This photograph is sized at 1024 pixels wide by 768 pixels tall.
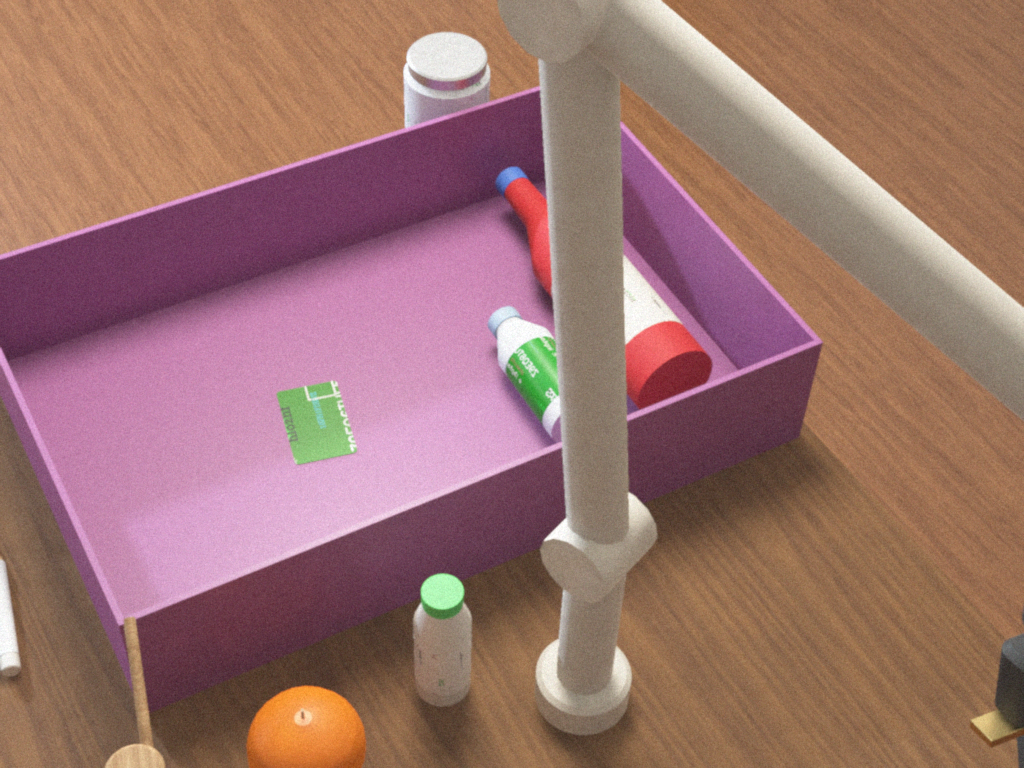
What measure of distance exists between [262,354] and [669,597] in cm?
43.4

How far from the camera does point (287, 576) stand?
3.870 ft

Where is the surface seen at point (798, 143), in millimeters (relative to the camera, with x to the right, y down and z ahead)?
(139, -116, 784)

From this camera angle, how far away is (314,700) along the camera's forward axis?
1136mm

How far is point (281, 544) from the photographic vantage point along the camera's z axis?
131.6cm

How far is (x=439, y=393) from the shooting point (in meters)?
1.432

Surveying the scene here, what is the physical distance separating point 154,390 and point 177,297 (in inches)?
4.28

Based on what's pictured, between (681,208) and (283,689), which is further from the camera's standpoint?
(681,208)

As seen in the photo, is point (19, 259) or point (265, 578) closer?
point (265, 578)

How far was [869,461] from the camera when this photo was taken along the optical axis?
2400 mm

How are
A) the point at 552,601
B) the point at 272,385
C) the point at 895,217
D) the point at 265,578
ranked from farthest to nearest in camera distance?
1. the point at 272,385
2. the point at 552,601
3. the point at 265,578
4. the point at 895,217

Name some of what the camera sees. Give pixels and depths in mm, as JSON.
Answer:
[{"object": "card", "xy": [316, 422], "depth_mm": 1404}]

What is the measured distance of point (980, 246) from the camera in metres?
2.726

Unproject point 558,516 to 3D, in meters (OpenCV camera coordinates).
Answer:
(0.038, 0.107, 1.307)

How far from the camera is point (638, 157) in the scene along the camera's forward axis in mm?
1494

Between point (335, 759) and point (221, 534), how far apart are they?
27.0 centimetres

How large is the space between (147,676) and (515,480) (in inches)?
12.14

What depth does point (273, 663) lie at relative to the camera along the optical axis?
4.080 ft
